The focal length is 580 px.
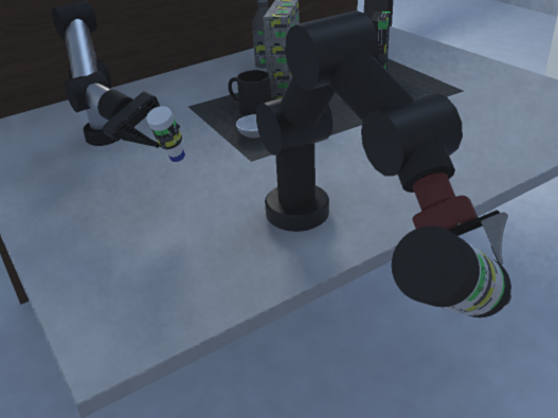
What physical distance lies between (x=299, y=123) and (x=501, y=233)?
0.356 metres

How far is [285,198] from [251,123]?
1.291ft

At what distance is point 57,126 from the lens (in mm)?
1442

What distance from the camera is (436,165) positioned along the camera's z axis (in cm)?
72.5

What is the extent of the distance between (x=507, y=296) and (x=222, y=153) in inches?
28.97

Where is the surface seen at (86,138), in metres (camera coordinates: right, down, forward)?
(-0.448, -0.165, 1.341)

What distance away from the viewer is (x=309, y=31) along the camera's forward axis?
753 mm

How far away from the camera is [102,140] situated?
1.330 m

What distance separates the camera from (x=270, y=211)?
3.393 feet

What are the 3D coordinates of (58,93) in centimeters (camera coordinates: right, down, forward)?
(-61.3, -32.1, 160.1)

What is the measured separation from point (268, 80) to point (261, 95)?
0.040 meters

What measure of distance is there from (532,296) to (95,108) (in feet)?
4.456

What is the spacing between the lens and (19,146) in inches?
53.60

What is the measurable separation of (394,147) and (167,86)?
1024mm

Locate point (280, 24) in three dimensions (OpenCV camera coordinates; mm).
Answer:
(2, -441, 1395)

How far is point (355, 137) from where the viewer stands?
131.3cm

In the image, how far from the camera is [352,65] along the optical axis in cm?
76.5

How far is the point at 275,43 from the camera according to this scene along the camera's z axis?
4.671 ft
